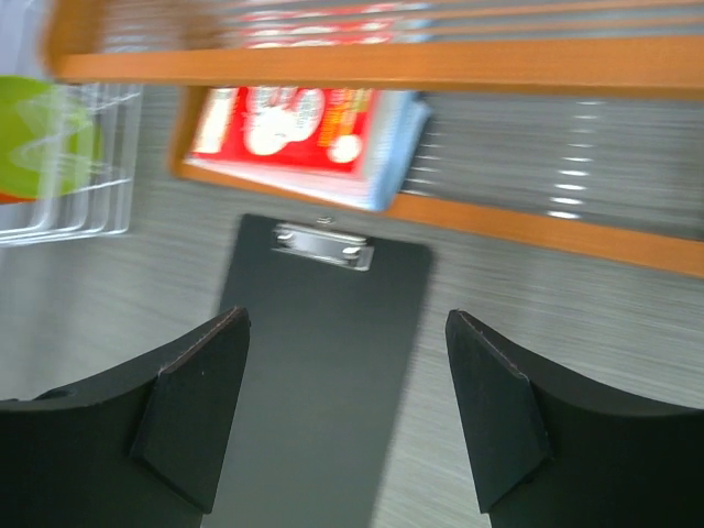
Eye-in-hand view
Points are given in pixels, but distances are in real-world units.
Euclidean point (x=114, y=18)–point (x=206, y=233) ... 8.2 in
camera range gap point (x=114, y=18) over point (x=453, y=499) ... 2.4 in
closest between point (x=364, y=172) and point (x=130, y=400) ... Point (x=130, y=400)
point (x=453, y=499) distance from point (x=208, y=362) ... 10.6 in
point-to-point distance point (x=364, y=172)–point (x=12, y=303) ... 24.4 in
